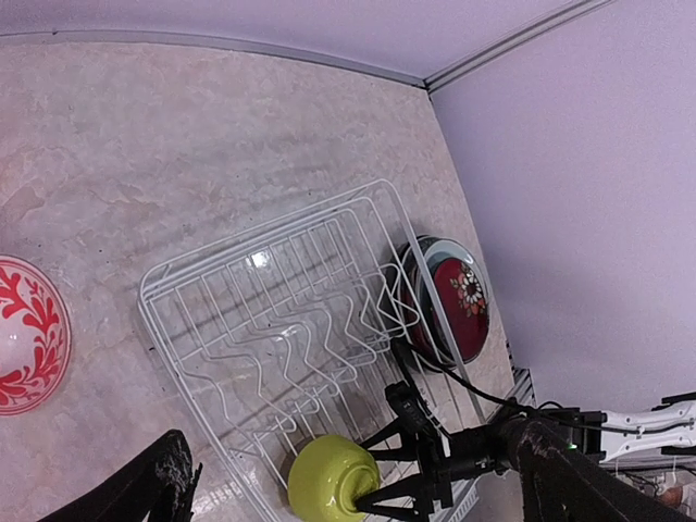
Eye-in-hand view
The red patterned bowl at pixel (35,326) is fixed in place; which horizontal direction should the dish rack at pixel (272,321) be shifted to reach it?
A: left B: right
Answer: A
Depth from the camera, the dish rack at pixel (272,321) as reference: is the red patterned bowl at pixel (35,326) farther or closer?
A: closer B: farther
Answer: A
